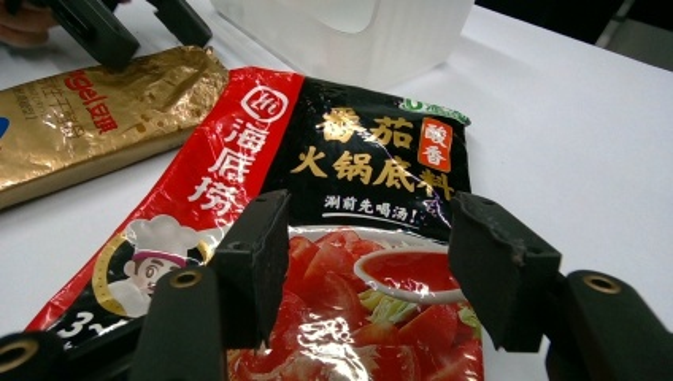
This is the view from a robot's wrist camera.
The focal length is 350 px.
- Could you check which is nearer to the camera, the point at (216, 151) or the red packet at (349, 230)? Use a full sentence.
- Comparing the point at (216, 151) with the red packet at (349, 230), the nearer to the camera is the red packet at (349, 230).
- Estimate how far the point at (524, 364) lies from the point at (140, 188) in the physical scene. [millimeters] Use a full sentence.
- The distance separating the point at (140, 188) and the point at (524, 364) is roughly 200 millimeters.
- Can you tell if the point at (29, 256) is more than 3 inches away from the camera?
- yes
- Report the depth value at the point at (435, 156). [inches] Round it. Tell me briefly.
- The point at (435, 156) sits 7 inches from the camera.
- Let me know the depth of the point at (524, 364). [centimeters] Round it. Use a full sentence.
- From the lens, the point at (524, 364) is about 13 centimeters away.
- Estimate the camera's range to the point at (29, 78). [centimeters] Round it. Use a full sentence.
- The point at (29, 78) appears at a camera distance of 25 centimeters.
